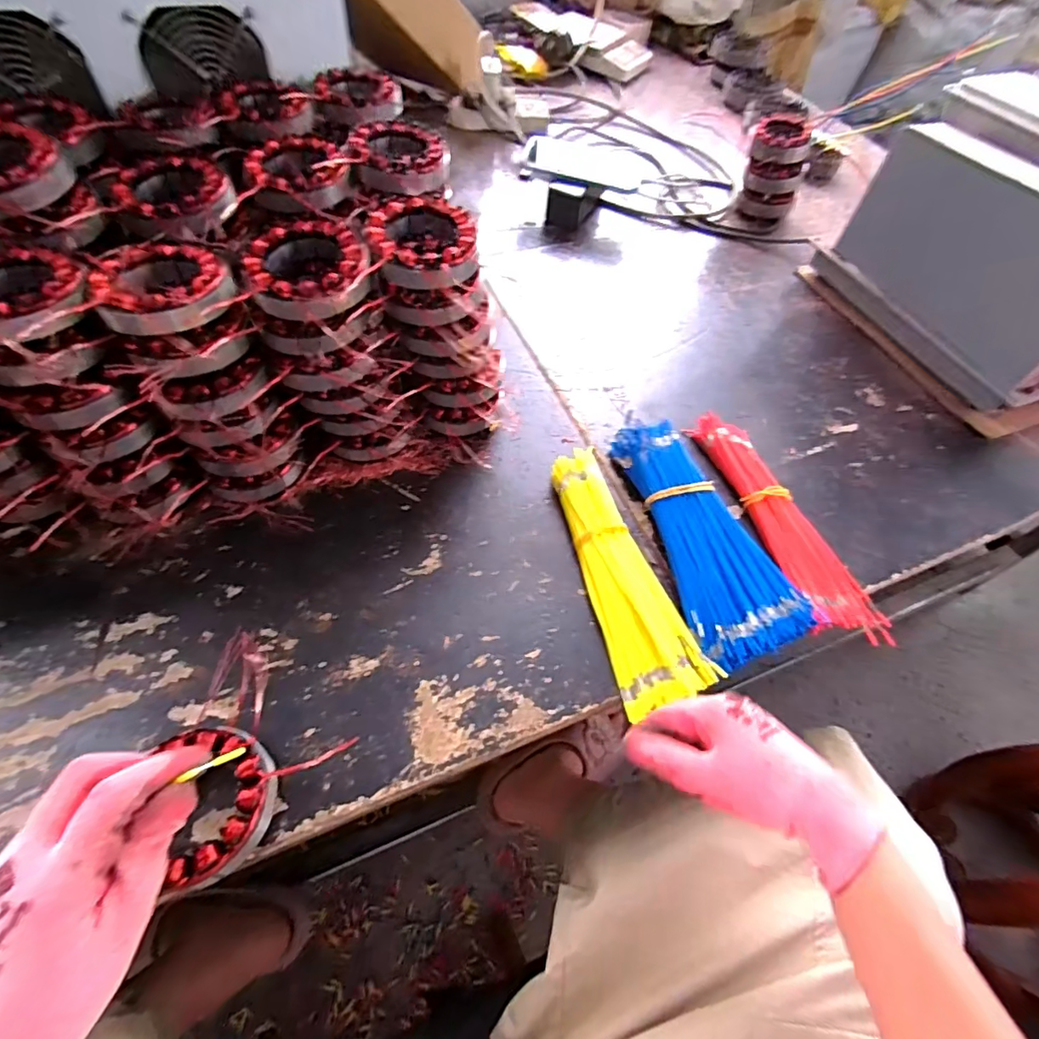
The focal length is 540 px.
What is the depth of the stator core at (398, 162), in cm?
49.8
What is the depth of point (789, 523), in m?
0.505
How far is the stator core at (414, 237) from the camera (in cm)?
42.1
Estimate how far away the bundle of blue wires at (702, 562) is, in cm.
48.6
